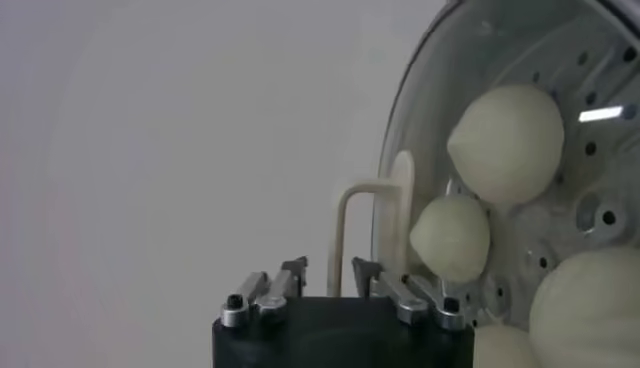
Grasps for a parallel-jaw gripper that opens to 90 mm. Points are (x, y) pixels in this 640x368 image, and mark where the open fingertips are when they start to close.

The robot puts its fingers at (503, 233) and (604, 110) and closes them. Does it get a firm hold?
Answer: No

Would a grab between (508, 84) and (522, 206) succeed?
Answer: Yes

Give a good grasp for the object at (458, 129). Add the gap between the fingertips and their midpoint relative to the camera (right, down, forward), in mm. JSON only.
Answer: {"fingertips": [[476, 198], [550, 76]], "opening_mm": 87, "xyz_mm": [111, -23, 195]}

